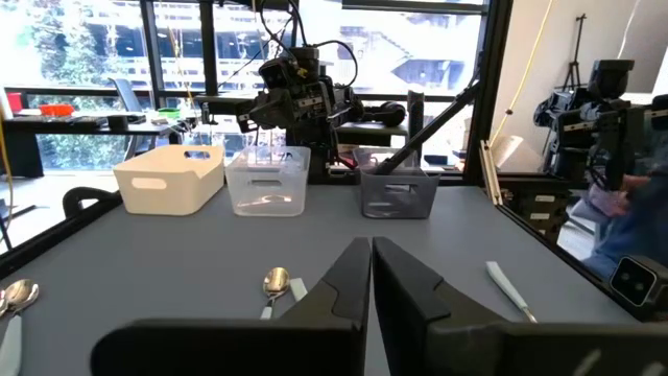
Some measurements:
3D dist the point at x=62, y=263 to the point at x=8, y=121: 2.106 metres.
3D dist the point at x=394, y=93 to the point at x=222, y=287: 3.306 metres.
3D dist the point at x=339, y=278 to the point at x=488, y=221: 0.585 metres.
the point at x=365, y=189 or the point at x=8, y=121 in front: The point at x=365, y=189.
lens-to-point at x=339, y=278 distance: 0.075 metres.
